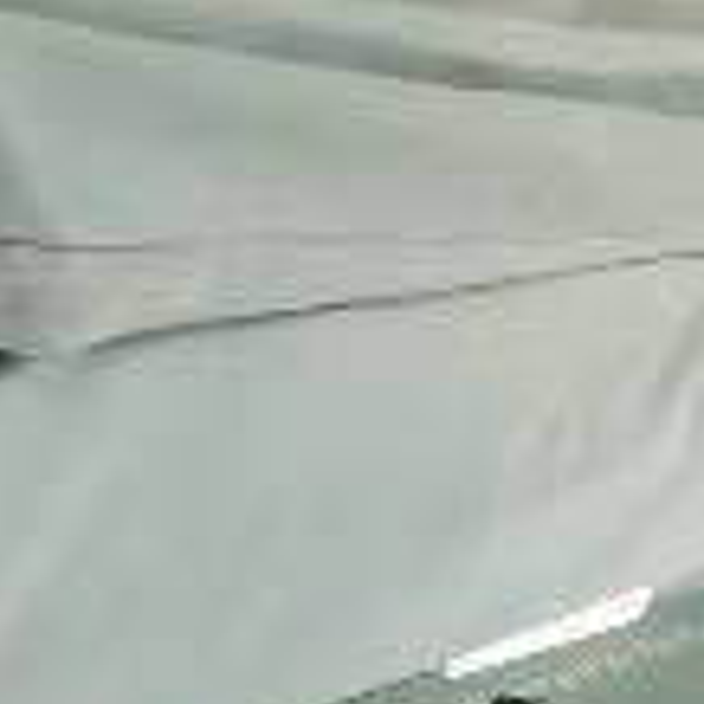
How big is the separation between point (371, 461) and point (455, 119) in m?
0.073

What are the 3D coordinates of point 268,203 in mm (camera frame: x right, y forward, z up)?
(-15, 281, 26)

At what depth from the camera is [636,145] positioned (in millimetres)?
386

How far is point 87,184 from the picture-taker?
24.3cm

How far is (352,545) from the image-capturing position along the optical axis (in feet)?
1.111

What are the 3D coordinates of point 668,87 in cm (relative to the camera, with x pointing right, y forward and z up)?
(7.6, 39.0, 6.4)

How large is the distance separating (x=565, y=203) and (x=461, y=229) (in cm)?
4.2

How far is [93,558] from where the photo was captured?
0.270 m

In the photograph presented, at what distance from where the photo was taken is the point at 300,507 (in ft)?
1.045

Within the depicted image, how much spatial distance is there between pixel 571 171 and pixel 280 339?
0.330 feet

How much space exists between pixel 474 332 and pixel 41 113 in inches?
5.68

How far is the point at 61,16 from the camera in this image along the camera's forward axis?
230mm

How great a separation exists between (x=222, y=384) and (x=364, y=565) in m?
0.078

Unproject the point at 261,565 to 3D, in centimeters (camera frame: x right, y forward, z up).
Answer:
(-1.8, 31.3, -4.3)

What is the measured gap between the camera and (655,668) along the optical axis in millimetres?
513

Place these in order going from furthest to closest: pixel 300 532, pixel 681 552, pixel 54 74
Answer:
pixel 681 552, pixel 300 532, pixel 54 74

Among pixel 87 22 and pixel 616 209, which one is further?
pixel 616 209

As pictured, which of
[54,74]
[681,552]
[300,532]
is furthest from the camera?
[681,552]

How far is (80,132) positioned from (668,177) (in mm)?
206

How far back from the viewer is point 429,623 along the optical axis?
0.379 meters

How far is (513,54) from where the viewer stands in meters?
0.330
